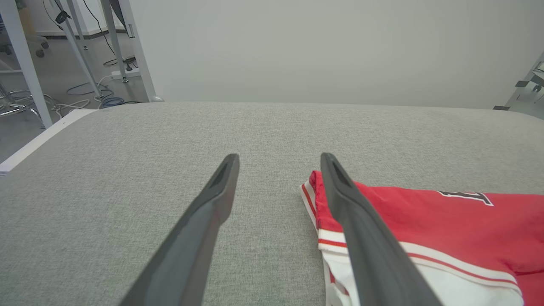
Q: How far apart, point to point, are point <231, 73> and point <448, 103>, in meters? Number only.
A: 0.710
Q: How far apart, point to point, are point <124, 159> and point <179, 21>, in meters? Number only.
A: 0.443
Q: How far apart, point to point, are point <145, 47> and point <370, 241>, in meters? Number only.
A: 0.719
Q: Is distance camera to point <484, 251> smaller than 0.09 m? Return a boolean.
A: false
